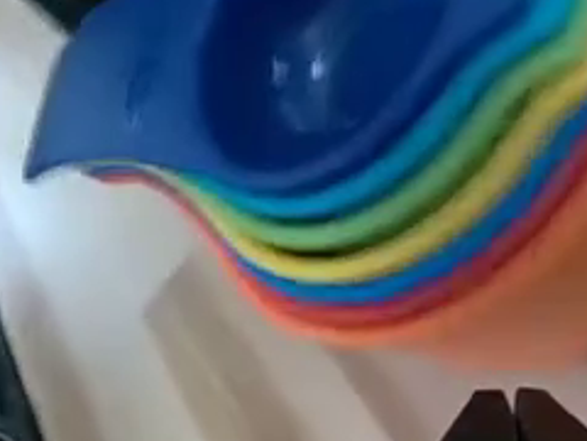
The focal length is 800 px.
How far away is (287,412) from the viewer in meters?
0.196

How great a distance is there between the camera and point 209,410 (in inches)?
8.43

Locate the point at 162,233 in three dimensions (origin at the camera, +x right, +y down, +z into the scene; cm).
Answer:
(-3.8, 0.5, 24.7)

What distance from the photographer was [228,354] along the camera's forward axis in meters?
0.215

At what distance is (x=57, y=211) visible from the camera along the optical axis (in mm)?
290

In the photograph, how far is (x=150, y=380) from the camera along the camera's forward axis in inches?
9.17

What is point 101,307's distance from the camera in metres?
0.258

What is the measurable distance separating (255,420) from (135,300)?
0.065 m

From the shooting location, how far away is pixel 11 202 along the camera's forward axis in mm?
312

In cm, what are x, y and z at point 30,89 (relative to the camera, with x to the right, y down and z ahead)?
(-9.7, -4.8, 32.6)

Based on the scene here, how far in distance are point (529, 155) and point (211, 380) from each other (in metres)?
0.131

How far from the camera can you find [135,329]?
24.4cm

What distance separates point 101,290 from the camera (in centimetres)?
26.1

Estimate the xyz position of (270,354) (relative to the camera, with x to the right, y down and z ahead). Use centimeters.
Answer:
(-0.5, 3.4, 20.5)
